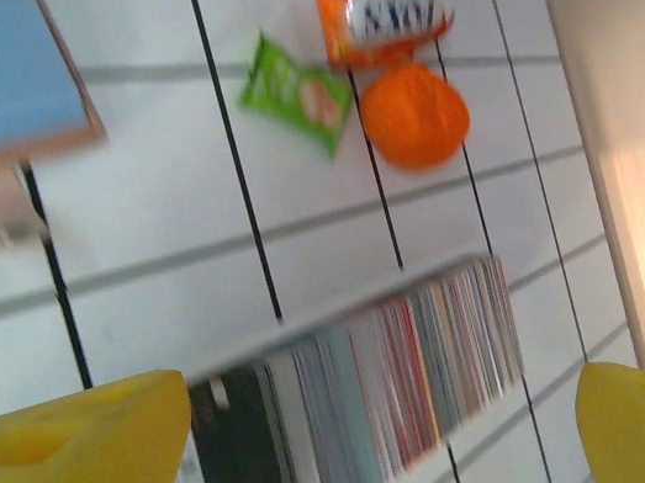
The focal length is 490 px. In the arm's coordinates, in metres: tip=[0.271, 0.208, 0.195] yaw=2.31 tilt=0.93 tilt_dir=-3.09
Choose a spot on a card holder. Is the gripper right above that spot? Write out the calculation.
Card holder: at (25, 47)
Where the gripper would land: (130, 348)
Error right in the picture ≈ -0.058 m
Error up in the picture ≈ 0.134 m
Picture right, in the arm's axes = (cos(yaw), sin(yaw)) = (cos(2.31), sin(2.31)) = (-0.674, 0.739)
Picture up, in the arm's axes = (-sin(yaw), cos(yaw)) = (-0.739, -0.674)
Move = error right * picture right + error up * picture up = -0.058 * (-0.674, 0.739) + 0.134 * (-0.739, -0.674) = (-0.060, -0.133) m
New position = tip + move = (0.271, 0.208) + (-0.060, -0.133) = (0.211, 0.075) m
Length of the move = sqrt((-0.060)^2 + (-0.133)^2) = 0.146 m
Lined up (within 0.02 m)? 0.146 >= 0.02, so no
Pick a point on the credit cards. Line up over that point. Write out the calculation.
Credit cards: at (392, 385)
Where the gripper would land: (130, 348)
Error right in the picture ≈ 0.114 m
Error up in the picture ≈ -0.022 m
Picture right, in the arm's axes = (cos(yaw), sin(yaw)) = (cos(2.31), sin(2.31)) = (-0.674, 0.739)
Picture up, in the arm's axes = (-sin(yaw), cos(yaw)) = (-0.739, -0.674)
Move = error right * picture right + error up * picture up = 0.114 * (-0.674, 0.739) + (-0.022) * (-0.739, -0.674) = (-0.061, 0.099) m
New position = tip + move = (0.271, 0.208) + (-0.061, 0.099) = (0.210, 0.307) m
Length of the move = sqrt((-0.061)^2 + 0.099^2) = 0.116 m
Lined up before the move (within 0.02 m)? 0.116 >= 0.02, so no
